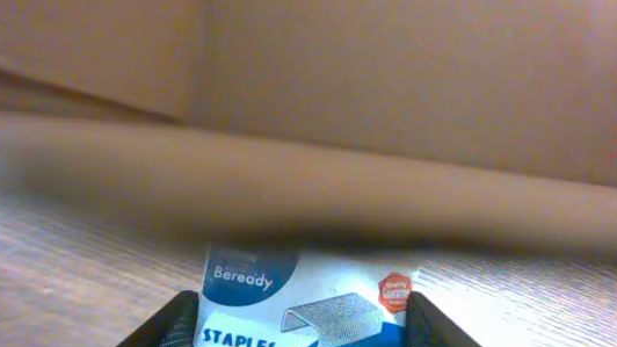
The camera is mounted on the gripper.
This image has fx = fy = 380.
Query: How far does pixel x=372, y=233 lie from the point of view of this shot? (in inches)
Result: 4.6 in
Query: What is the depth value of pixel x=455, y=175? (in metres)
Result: 0.120 m
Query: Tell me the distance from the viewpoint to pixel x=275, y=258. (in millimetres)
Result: 89 mm
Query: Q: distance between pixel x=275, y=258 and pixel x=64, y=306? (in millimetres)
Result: 73 mm
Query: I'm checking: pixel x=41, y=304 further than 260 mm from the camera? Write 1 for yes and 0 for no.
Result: 0
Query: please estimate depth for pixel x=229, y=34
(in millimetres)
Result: 108 mm
